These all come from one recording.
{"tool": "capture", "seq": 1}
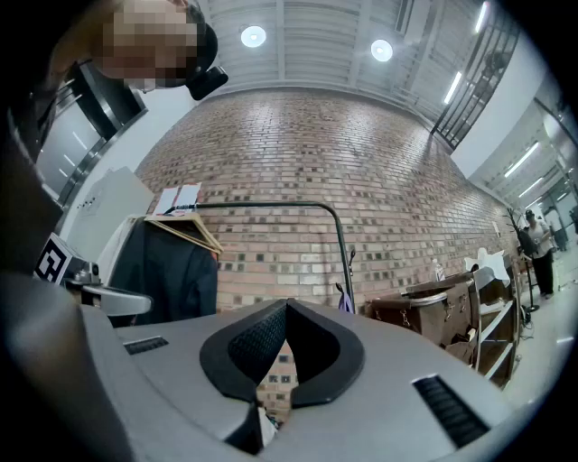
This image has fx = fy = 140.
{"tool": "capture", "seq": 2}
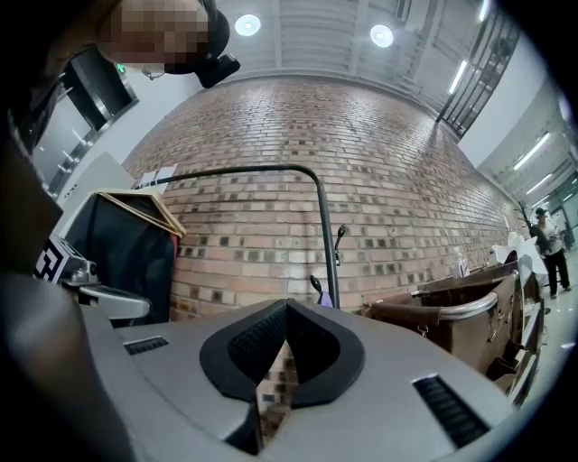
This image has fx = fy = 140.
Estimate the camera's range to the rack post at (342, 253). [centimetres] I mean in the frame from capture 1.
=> 57.2
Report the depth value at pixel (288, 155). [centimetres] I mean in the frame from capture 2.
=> 83.5
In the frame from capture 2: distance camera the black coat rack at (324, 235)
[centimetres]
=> 36.9
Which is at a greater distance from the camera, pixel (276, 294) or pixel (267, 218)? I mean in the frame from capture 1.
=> pixel (267, 218)
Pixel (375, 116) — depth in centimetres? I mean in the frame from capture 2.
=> 121.6
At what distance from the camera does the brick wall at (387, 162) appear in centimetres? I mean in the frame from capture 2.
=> 84.2
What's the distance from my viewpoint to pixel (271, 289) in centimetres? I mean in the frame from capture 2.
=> 52.1
